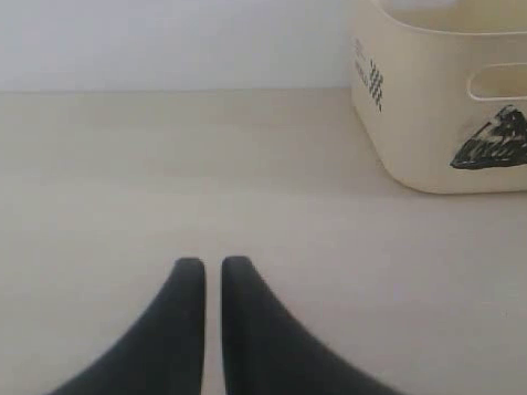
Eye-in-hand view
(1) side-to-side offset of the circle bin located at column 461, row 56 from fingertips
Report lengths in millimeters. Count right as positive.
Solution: 167
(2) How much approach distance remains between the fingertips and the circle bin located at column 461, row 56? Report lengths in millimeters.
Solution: 276
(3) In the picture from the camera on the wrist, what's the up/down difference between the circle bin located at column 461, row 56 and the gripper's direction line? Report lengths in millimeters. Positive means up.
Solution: 13
